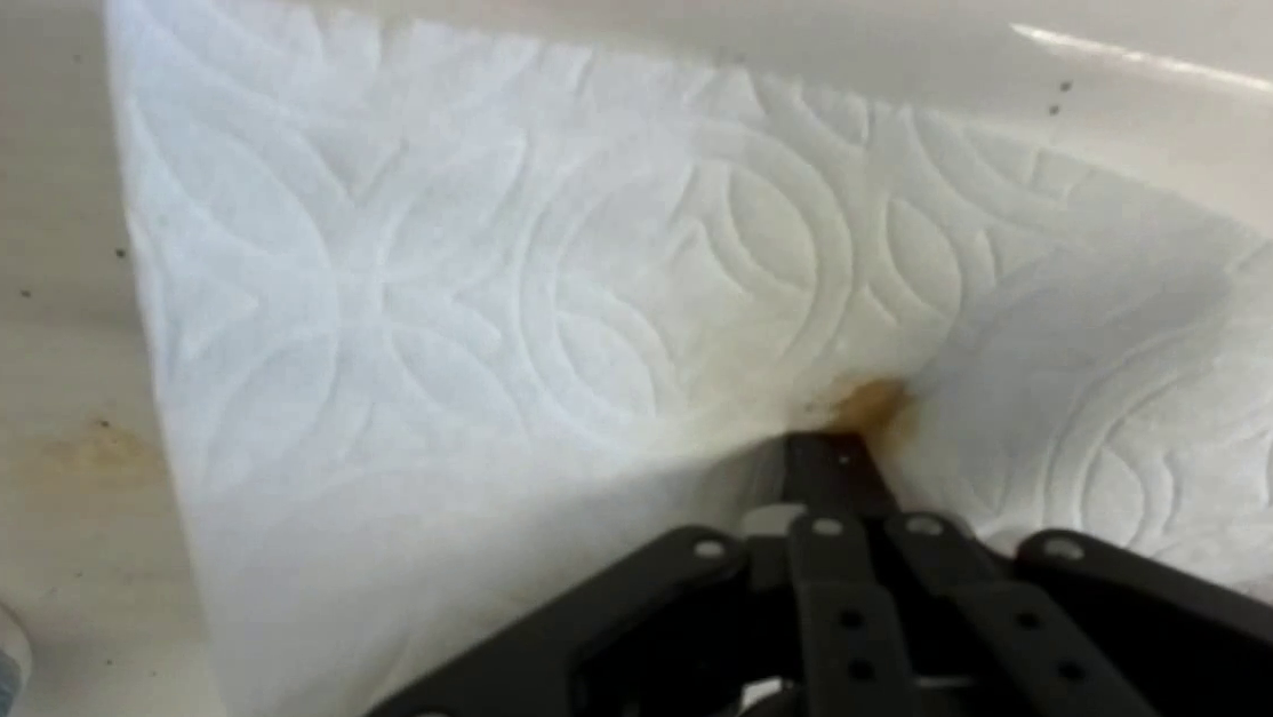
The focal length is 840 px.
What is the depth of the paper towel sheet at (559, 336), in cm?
13.8
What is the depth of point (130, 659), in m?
0.199
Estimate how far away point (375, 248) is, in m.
0.132
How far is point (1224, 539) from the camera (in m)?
0.162
